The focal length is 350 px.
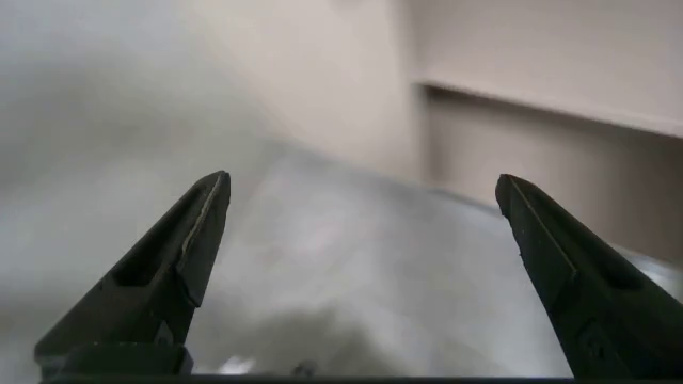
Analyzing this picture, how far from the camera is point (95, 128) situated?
535 millimetres

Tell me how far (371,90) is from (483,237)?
40.8cm

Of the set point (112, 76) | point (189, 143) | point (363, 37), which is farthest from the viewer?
point (189, 143)

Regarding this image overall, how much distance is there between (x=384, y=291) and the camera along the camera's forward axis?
27.79 inches

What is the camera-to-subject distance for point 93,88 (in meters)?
0.509

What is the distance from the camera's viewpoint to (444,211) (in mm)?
736

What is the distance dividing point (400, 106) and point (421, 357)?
0.458 metres

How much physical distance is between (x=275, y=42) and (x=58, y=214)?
43.5 centimetres

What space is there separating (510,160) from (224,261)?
679 mm

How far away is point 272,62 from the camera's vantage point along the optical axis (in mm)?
511

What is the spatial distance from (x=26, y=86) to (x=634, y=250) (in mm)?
861

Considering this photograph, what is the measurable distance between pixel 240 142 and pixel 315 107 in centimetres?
27.6

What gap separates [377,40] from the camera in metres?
0.357

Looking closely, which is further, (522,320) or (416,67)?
(522,320)

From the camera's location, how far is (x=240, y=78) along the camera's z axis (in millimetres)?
624

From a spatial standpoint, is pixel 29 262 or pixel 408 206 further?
pixel 408 206

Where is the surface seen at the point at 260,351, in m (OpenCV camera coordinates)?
(-0.169, 0.342, 0.742)

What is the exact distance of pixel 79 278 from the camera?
1.988ft

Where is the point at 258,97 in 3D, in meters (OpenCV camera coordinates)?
(-0.156, -0.179, 0.666)

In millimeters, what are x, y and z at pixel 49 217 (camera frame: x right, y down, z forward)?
(-448, 40, 534)

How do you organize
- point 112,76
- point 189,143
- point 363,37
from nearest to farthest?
point 363,37 → point 112,76 → point 189,143

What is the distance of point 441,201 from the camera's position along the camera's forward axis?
0.749 m
